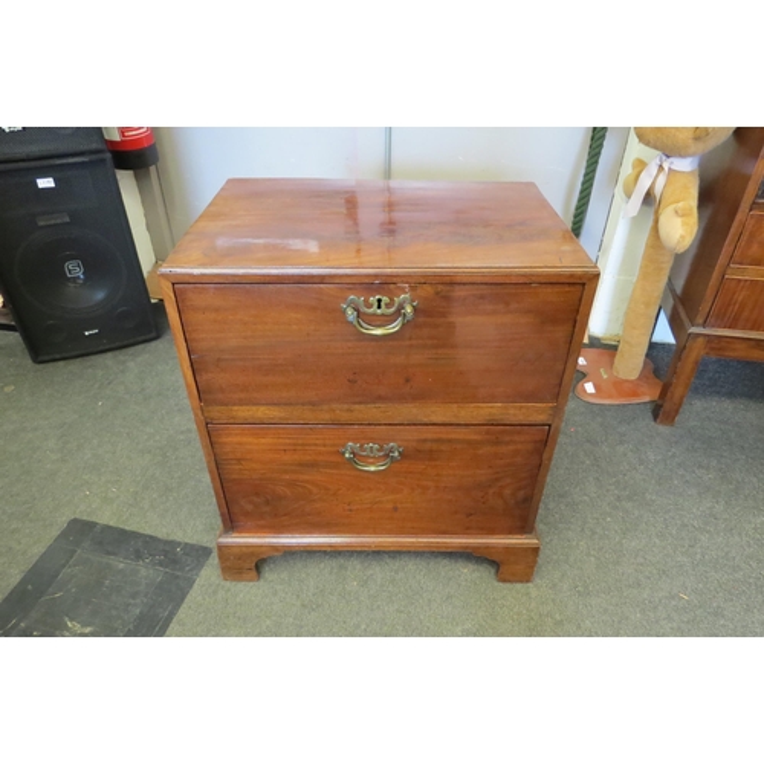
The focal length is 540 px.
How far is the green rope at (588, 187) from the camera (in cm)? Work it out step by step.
Opposite edges: (601, 126), (574, 235)
Physical size ≈ 31.2 cm
Size in the image = sqrt((601 - 574)^2 + (235 - 126)^2) = 112 px
Distance from the camera = focal length * physical size / size in the image = 540 * 31.2 / 112 = 150.4 cm
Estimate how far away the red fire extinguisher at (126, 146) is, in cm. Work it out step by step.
Opposite edges: (107, 148), (157, 148)
Physical size ≈ 14.2 cm
Size in the image = 157 - 107 = 50 px
Distance from the camera = focal length * physical size / size in the image = 540 * 14.2 / 50 = 153.4 cm
